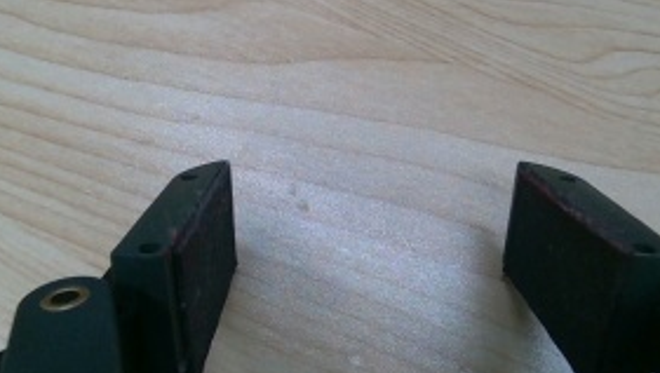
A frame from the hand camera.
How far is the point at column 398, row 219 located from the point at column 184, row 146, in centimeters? In the real scene, the point at column 398, row 219 and the point at column 184, row 146 are separated by 5.4 cm, point to point.
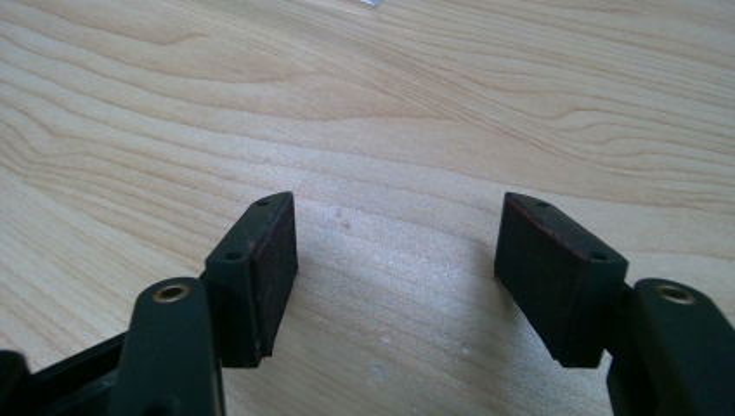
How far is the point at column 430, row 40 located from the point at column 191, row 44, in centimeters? In the real scene, the point at column 430, row 40 and the point at column 191, row 44 are separated by 9.9 cm, point to point.
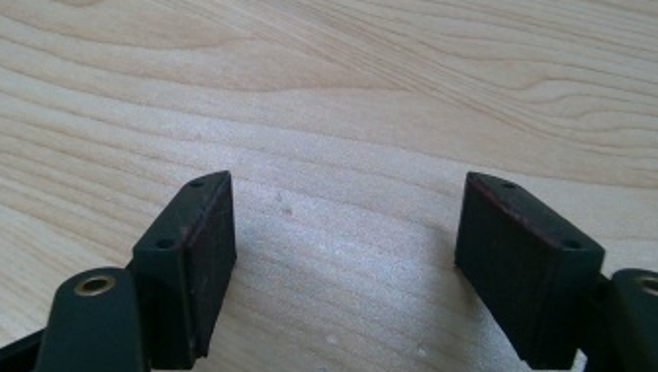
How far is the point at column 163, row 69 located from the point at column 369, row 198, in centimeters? In the real scene, the point at column 163, row 69 and the point at column 369, row 198 are separated by 8.0 cm, point to point.
